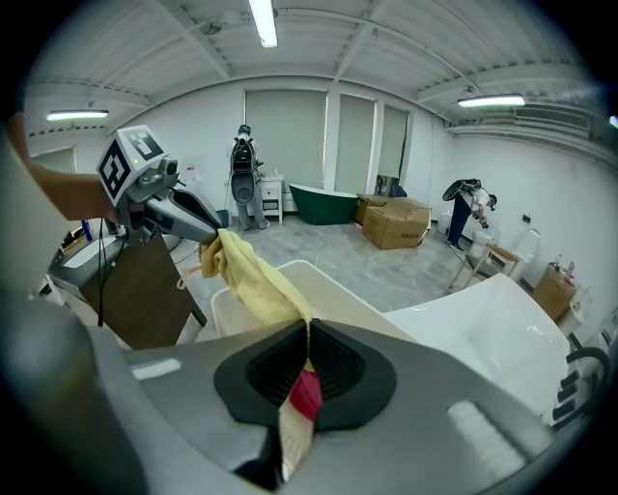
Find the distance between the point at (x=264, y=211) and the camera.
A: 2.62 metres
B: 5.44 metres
A
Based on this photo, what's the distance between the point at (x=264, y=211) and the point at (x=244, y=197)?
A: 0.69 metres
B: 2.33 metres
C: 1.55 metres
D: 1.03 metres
A
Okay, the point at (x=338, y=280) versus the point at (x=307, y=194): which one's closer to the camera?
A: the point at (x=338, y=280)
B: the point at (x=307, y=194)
A
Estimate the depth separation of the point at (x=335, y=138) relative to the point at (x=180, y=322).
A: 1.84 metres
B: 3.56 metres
A
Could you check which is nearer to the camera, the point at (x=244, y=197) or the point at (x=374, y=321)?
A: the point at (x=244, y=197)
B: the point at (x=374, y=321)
B
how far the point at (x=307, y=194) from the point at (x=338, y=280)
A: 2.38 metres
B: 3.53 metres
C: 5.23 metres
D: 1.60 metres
D
